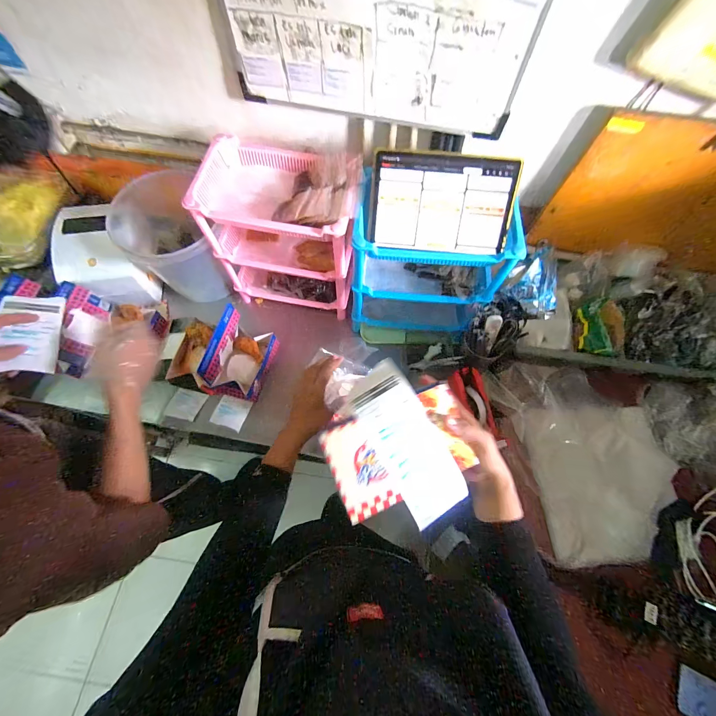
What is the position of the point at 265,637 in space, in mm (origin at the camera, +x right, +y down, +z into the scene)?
(-76, 229, 253)

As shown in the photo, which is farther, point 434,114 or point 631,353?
point 631,353

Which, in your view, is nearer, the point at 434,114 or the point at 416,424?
the point at 416,424

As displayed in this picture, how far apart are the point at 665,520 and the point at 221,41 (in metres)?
1.23

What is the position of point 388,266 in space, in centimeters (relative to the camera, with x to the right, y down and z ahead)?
(7.6, -22.5, 76.2)

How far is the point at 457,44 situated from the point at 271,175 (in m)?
0.40

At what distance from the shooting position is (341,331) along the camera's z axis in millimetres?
907

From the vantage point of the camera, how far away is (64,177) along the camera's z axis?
2.547 feet

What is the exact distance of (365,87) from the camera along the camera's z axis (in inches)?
21.09

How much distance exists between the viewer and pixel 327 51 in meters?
0.50

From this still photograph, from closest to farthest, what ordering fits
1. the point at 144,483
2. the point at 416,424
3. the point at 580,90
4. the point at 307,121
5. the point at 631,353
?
the point at 416,424 < the point at 144,483 < the point at 580,90 < the point at 307,121 < the point at 631,353

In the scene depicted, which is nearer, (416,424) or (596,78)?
(416,424)

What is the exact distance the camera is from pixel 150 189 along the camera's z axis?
0.75 metres

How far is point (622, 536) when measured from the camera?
613 mm

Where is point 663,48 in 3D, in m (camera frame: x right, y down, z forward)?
(0.436, -0.440, 0.441)

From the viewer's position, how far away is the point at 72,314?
711 mm

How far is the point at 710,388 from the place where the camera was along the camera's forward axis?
2.207ft

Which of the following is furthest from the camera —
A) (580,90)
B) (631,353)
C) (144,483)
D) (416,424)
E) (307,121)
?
(631,353)

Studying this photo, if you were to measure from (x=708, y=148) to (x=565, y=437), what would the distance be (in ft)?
1.88

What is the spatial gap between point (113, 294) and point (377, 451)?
2.606 ft

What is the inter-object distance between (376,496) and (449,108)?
633 mm

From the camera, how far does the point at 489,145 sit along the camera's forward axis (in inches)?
25.24

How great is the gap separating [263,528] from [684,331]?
0.94 meters
